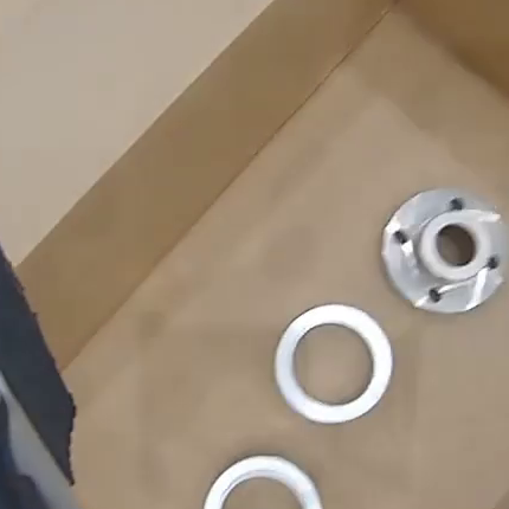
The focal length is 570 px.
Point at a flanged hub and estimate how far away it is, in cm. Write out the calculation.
Pixel: (444, 255)
Endpoints: (382, 243), (506, 259)
Size in pixels = √((506 − 382)² + (259 − 243)²) = 125 px
Actual size ≈ 5.6 cm
Distance = focal length × actual size ÷ size in pixels = 570 × 5.6 ÷ 125 = 25.5 cm
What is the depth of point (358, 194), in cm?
26.4
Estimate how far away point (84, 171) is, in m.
0.207
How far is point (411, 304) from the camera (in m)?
0.257
